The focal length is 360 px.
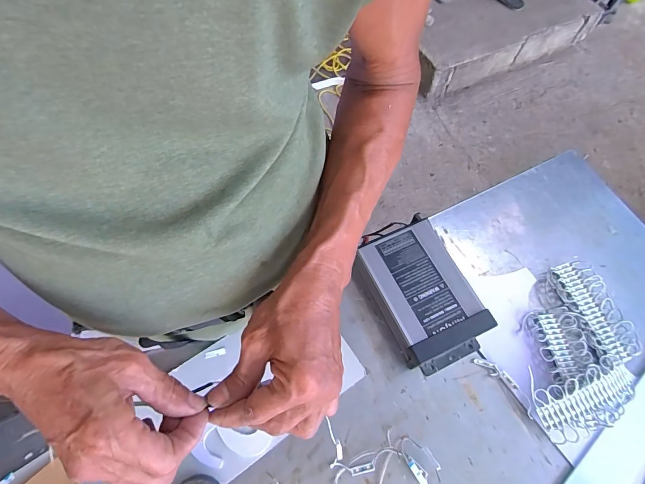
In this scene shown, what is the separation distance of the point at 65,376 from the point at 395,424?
0.345 m

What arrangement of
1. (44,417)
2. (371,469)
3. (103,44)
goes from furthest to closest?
(371,469), (44,417), (103,44)

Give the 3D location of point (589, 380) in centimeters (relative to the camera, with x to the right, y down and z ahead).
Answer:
(32.3, 16.8, 42.8)

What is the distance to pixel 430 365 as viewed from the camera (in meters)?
0.451

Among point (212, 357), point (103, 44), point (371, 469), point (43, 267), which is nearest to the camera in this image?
point (103, 44)

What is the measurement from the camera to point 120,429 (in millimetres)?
214

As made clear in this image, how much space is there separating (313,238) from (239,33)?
0.497ft

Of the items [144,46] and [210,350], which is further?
[210,350]

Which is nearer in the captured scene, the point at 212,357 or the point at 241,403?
the point at 241,403

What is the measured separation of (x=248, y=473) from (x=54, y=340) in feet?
0.869

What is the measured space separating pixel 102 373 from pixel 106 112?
15.8 centimetres

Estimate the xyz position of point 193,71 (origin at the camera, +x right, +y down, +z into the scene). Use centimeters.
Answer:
(-6.5, -8.6, 18.3)

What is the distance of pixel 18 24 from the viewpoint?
5.56 inches

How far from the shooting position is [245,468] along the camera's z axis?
39.3cm

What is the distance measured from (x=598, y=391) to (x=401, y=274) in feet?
0.887

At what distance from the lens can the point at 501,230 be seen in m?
0.545

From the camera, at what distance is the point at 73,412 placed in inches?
8.30

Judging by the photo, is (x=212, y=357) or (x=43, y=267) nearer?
(x=43, y=267)

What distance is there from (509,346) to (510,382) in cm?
4.4

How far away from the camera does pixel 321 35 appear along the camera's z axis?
22.2 cm

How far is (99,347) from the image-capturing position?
0.240 m

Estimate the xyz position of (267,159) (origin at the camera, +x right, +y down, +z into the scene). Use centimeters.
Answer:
(-4.0, -6.0, 26.4)

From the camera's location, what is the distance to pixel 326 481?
15.53 inches
